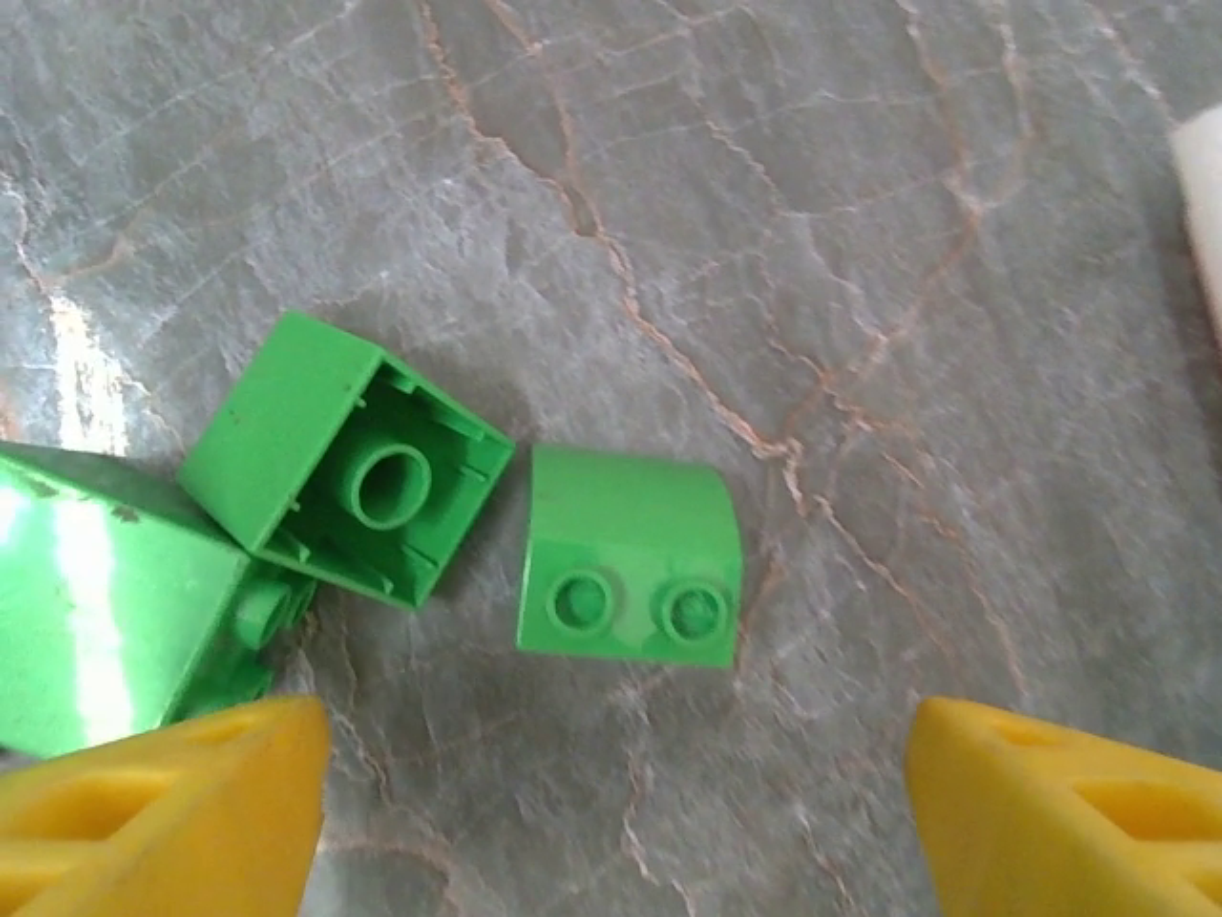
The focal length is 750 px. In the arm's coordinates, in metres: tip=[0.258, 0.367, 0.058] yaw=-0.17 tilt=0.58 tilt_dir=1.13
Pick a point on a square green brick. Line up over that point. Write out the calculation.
Square green brick: pixel (344, 459)
Where the gripper would land: (582, 674)
Gap right in the image ≈ -0.037 m
Gap up in the image ≈ 0.035 m
Image right, in the arm's axes = (cos(yaw), sin(yaw)) = (cos(-0.17), sin(-0.17)) = (0.986, -0.169)
Image up, in the arm's axes = (-sin(yaw), cos(yaw)) = (0.169, 0.986)
Move = gap right × image right + gap up × image up = -0.037 × (0.986, -0.169) + 0.035 × (0.169, 0.986) = (-0.031, 0.041) m
Goal = tip + move = (0.258, 0.367) + (-0.031, 0.041) = (0.227, 0.408) m
Length of the move = √((-0.031)² + 0.041²) = 0.051 m
Lined up before moving (within 0.02 m)? 0.051 ≥ 0.02, so no
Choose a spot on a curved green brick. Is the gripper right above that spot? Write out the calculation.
Curved green brick: pixel (631, 560)
Where the gripper would land: (582, 674)
Gap right in the image ≈ 0.004 m
Gap up in the image ≈ 0.021 m
Image right, in the arm's axes = (cos(yaw), sin(yaw)) = (cos(-0.17), sin(-0.17)) = (0.986, -0.169)
Image up, in the arm's axes = (-sin(yaw), cos(yaw)) = (0.169, 0.986)
Move = gap right × image right + gap up × image up = 0.004 × (0.986, -0.169) + 0.021 × (0.169, 0.986) = (0.007, 0.020) m
Goal = tip + move = (0.258, 0.367) + (0.007, 0.020) = (0.265, 0.387) m
Length of the move = √(0.007² + 0.020²) = 0.021 m
Lined up (within 0.02 m)? 0.021 ≥ 0.02, so no
